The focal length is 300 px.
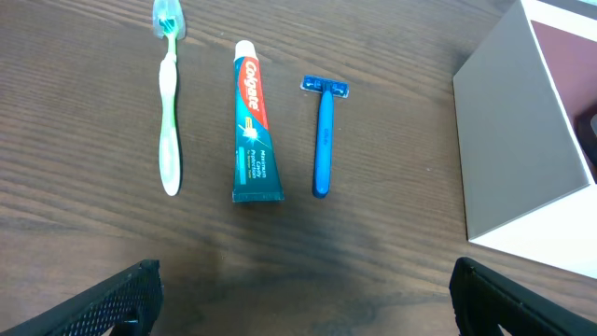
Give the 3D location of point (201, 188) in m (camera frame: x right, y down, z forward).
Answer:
(-0.067, 0.013, 0.204)

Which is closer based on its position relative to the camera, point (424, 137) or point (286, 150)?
point (286, 150)

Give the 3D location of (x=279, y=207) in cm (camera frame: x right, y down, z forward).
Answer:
(-1.5, 2.7, 20.9)

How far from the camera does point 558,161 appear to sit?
0.539 ft

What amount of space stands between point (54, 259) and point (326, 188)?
16.6cm

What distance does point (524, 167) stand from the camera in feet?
0.614

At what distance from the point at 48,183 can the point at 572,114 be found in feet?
1.554

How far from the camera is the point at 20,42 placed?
0.234 metres

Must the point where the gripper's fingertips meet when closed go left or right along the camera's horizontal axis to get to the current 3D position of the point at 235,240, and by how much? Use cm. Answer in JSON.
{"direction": "left", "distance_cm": 4.0}

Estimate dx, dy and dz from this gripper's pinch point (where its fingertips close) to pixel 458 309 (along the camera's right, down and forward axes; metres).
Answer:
(0.049, 0.009, -0.004)

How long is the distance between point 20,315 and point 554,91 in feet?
1.041

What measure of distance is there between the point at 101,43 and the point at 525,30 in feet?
1.094

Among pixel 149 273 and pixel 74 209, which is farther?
pixel 74 209

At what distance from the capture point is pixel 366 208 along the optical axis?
0.223m

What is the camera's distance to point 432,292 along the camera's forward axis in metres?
0.200

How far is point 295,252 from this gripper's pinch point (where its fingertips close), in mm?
102

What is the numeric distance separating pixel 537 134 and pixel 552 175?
0.101 ft

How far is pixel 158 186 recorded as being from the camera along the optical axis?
7.83 inches

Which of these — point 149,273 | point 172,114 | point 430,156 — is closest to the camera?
point 149,273

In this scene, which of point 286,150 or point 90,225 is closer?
point 90,225

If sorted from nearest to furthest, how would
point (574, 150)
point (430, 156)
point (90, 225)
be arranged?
point (574, 150) → point (90, 225) → point (430, 156)

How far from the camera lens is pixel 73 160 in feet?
0.643

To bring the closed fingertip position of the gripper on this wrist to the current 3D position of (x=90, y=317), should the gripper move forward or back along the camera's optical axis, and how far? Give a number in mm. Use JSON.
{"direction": "back", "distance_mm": 30}

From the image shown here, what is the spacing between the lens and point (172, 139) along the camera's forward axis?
21.2 centimetres

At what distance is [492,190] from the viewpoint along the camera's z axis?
0.211 m

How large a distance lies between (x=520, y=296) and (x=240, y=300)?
145 mm

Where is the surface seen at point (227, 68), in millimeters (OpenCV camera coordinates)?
(-64, -88, 265)
